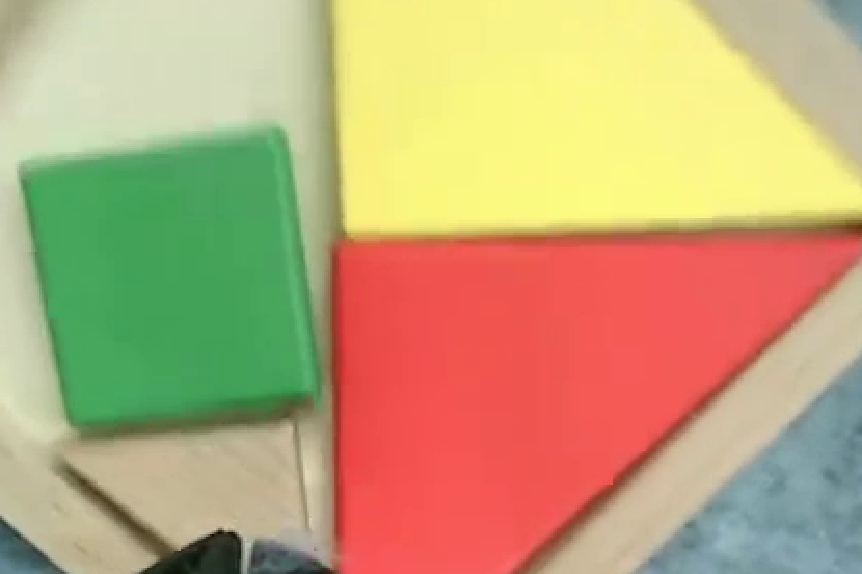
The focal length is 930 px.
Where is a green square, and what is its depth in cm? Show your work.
Pixel: (169, 277)
Edge pixels: (152, 149), (195, 422)
Apparent size = √((195 − 152)² + (422 − 149)²) = 276 px
Real size ≈ 3.6 cm
Distance = focal length × real size ÷ apparent size = 930 × 3.6 ÷ 276 = 12.1 cm
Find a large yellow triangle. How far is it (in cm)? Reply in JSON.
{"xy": [549, 55], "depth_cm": 11.6}
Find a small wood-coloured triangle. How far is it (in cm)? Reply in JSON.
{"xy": [198, 479], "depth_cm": 13.7}
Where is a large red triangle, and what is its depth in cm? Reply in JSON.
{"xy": [549, 385], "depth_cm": 12.5}
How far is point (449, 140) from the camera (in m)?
0.119
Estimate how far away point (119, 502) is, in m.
0.139
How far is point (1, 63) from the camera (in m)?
0.126
